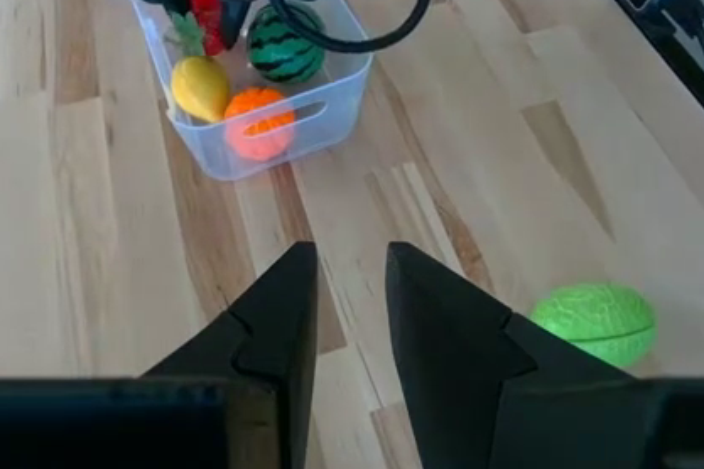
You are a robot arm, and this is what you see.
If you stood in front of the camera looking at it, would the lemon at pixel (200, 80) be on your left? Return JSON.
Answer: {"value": "no"}
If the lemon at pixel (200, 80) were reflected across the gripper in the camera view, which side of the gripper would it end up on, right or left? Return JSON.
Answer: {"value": "right"}
